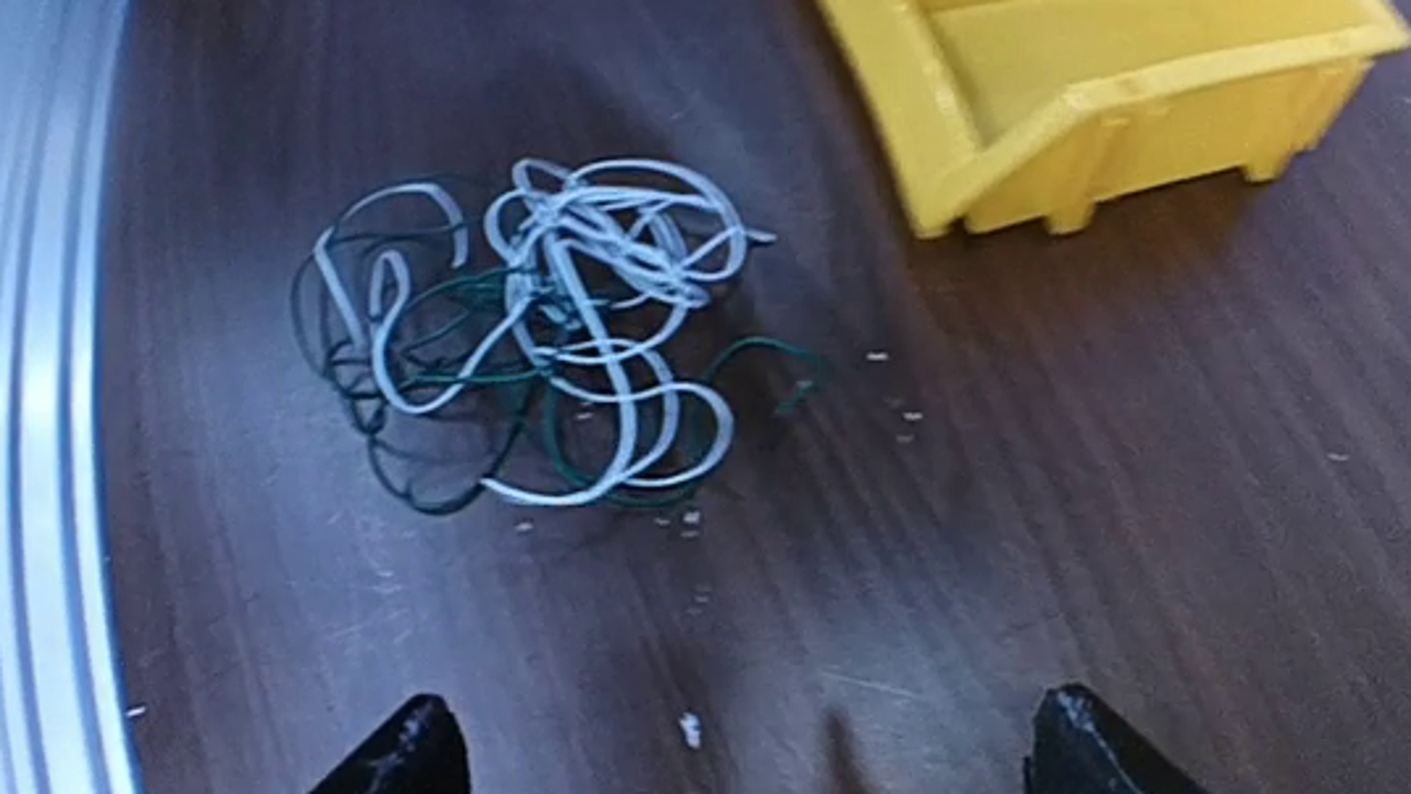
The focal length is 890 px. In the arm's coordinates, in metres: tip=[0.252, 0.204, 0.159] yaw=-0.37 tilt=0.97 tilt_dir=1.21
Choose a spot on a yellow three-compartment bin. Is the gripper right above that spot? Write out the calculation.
Yellow three-compartment bin: pixel (1086, 1)
Spot straight below the gripper: (754, 760)
Gap right in the image ≈ 0.144 m
Gap up in the image ≈ 0.274 m
Image right, in the arm's axes = (cos(yaw), sin(yaw)) = (cos(-0.37), sin(-0.37)) = (0.932, -0.362)
Image up, in the arm's axes = (-sin(yaw), cos(yaw)) = (0.362, 0.932)
Move = gap right * image right + gap up * image up = 0.144 * (0.932, -0.362) + 0.274 * (0.362, 0.932) = (0.233, 0.203) m
Target = tip + move = (0.252, 0.204) + (0.233, 0.203) = (0.485, 0.407) m
Length of the move = sqrt(0.233^2 + 0.203^2) = 0.309 m
Lined up (within 0.02 m)? 0.309 >= 0.02, so no
